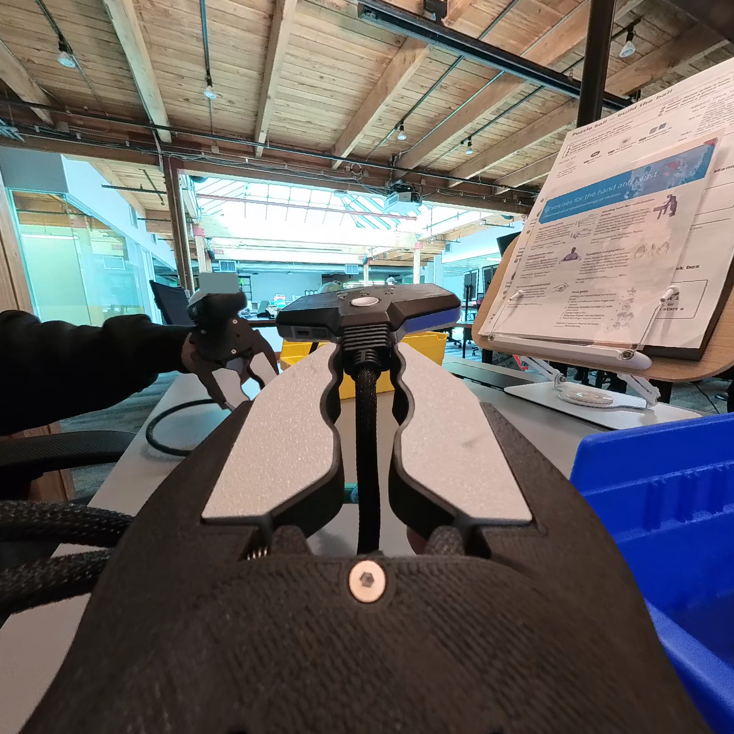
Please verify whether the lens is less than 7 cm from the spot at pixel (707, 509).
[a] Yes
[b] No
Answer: [b] No
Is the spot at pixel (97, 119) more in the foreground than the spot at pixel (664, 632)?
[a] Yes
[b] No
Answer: [b] No
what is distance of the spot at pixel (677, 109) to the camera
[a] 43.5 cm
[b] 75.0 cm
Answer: [a] 43.5 cm
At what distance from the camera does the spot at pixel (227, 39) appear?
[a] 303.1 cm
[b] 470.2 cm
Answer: [a] 303.1 cm
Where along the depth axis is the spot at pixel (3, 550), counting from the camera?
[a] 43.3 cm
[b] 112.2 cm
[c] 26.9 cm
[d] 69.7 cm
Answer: [c] 26.9 cm
